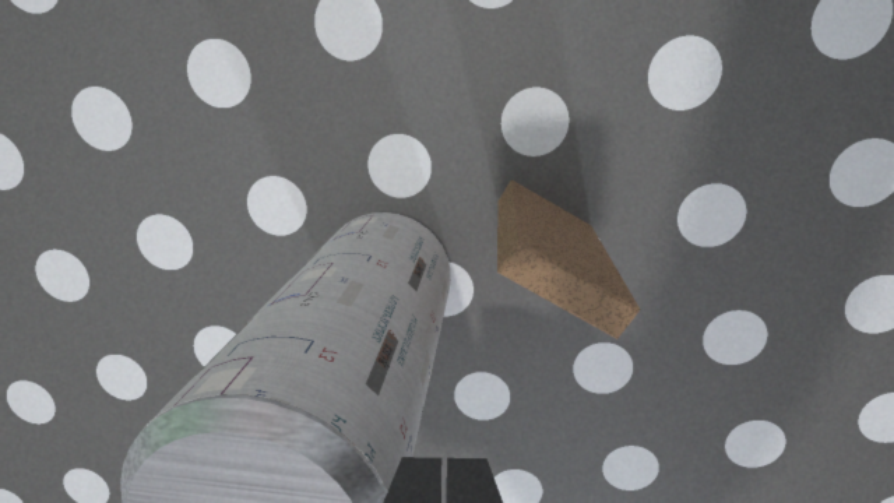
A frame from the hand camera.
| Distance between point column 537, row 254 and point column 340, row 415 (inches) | 2.5 in |
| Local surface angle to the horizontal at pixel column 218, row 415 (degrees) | 45° |
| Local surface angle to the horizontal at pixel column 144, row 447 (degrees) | 45° |
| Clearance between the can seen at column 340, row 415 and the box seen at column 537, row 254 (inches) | 1.1 in |
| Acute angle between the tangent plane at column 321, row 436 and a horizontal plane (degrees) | 46° |
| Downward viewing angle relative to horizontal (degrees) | 70° |
